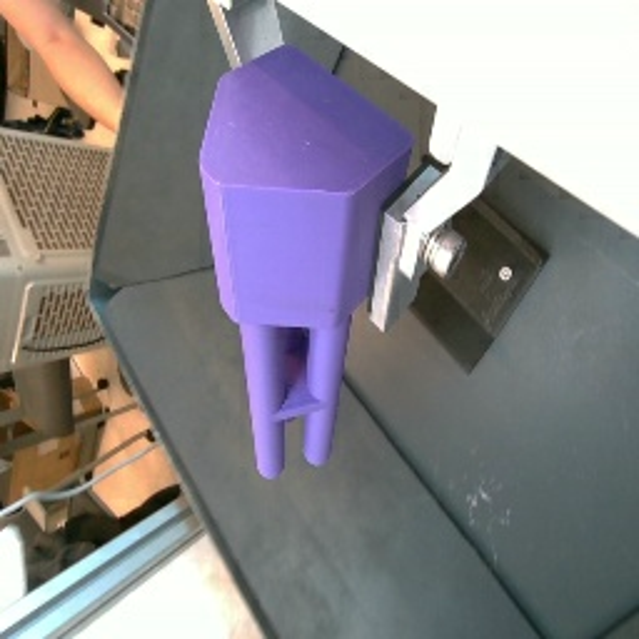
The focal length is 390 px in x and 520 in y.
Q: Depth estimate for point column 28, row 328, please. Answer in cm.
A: 108.5 cm.
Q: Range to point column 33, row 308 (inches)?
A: 41.8 in.
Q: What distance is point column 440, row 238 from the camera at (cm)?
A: 10.4 cm.
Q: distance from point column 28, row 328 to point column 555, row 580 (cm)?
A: 126.7 cm.
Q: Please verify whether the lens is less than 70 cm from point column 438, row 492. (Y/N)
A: Y.
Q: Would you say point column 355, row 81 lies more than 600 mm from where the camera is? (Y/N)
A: N.
